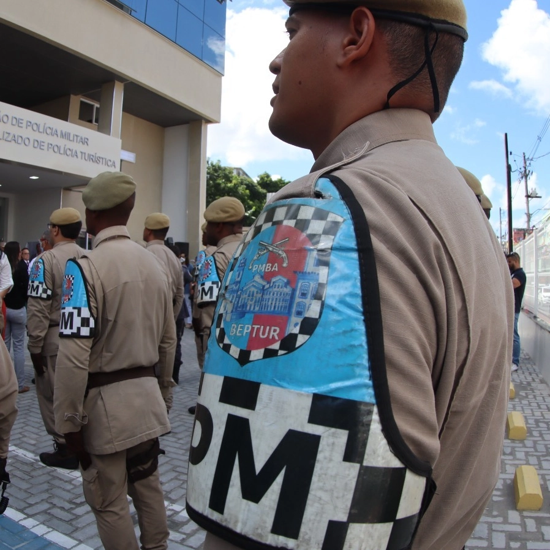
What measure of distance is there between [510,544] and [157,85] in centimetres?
1743

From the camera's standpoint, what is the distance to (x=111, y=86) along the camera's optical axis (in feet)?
53.0

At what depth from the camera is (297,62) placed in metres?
0.97

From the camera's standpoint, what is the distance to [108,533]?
2.69 metres

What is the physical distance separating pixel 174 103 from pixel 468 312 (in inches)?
770

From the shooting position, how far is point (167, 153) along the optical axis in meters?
21.2

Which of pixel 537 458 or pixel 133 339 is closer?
pixel 133 339

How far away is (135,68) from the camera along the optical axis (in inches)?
652

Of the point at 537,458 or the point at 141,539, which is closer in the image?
the point at 141,539

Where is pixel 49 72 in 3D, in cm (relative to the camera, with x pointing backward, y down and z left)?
(-1542, -616, 685)

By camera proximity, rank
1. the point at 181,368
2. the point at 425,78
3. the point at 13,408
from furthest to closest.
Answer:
the point at 181,368, the point at 13,408, the point at 425,78

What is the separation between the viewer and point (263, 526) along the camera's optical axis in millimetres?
635

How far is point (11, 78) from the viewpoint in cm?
1598

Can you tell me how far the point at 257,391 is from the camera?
2.19ft

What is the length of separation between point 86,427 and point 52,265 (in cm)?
241

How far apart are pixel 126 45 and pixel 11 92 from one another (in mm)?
4569

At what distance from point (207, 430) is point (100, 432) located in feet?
7.29

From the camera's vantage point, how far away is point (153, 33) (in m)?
17.2

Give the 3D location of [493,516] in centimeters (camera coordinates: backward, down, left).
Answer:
(-387, 185, -167)

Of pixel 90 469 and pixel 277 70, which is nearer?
pixel 277 70

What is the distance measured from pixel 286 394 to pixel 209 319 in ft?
17.1

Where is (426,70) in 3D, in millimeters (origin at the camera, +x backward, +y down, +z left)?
(-942, -380, -282)

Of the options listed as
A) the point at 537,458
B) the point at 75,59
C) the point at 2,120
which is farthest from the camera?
the point at 75,59
